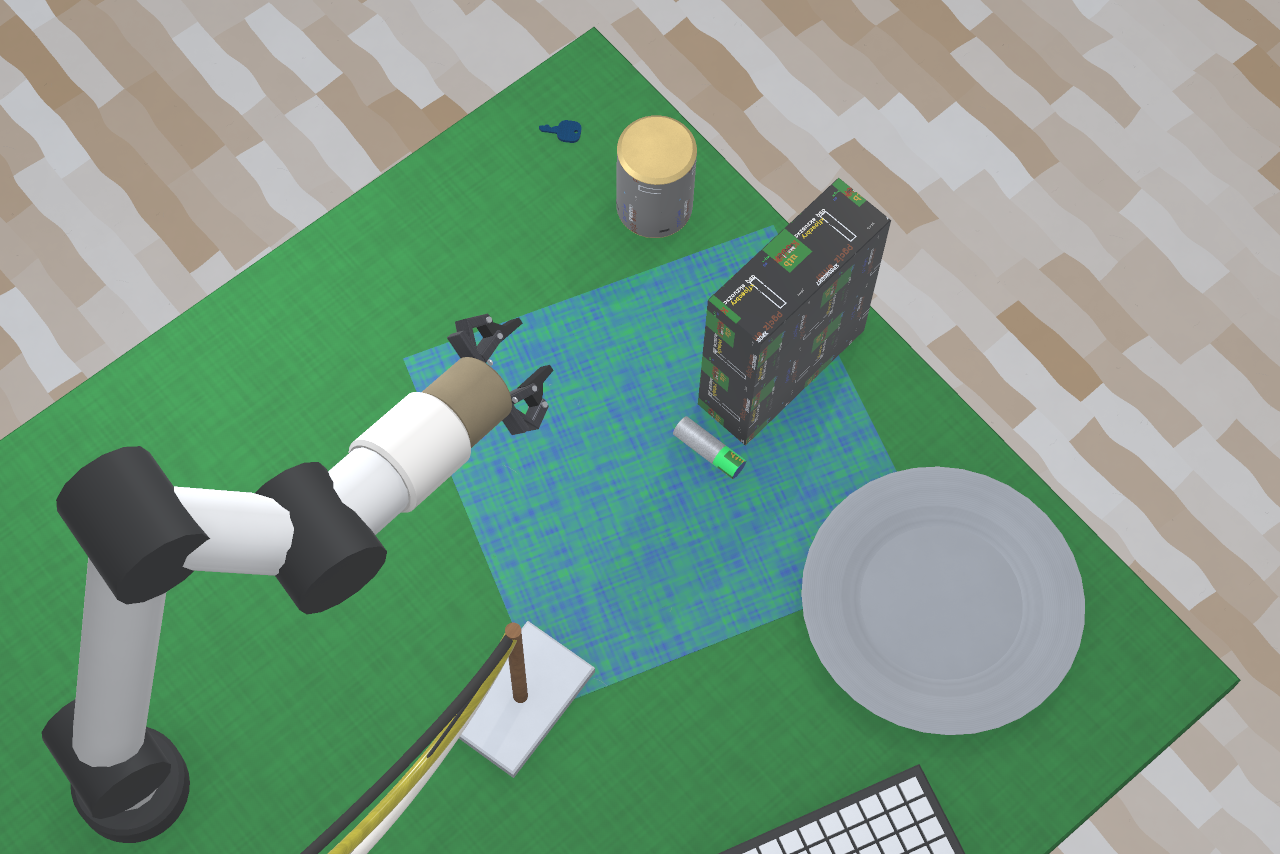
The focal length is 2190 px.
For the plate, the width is 0.25 m.
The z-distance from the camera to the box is 1.84 m.
